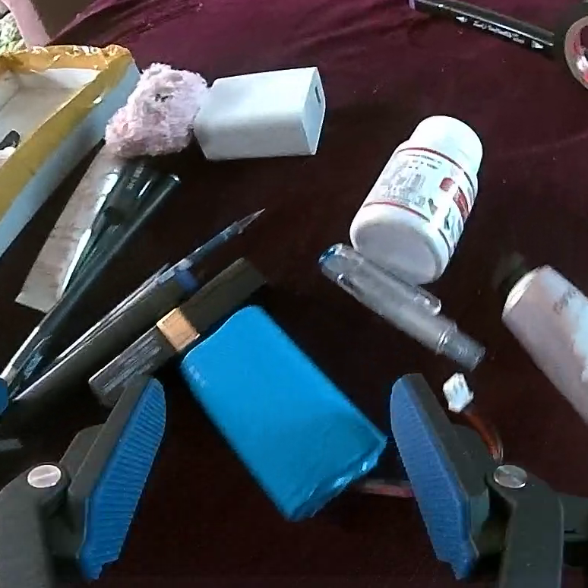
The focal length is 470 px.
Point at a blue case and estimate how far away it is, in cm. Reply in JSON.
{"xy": [297, 434], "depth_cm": 12.7}
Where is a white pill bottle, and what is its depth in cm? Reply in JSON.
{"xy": [411, 218], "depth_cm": 14.2}
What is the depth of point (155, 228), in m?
0.218
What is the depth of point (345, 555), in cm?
11.7
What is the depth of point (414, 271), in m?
0.152
